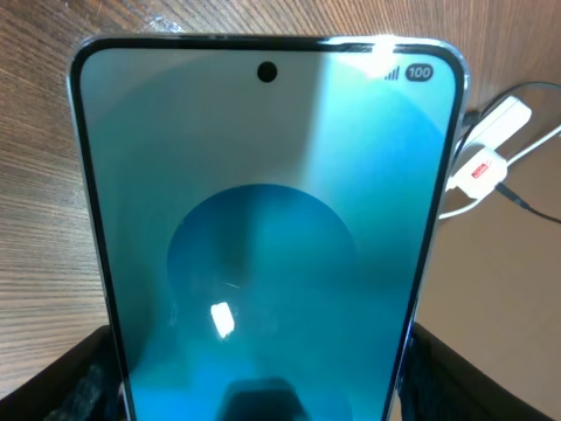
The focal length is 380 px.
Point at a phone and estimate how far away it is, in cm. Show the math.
Position in the image: (267, 142)
Endpoints: (94, 228), (434, 228)
Apparent span = 434 - 94 = 340 px
Physical span ≈ 6.9 cm
Distance from the camera = focal length × physical span / apparent span = 380 × 6.9 / 340 = 7.7 cm
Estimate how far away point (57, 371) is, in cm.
6.8
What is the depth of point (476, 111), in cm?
37.0
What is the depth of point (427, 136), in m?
0.071
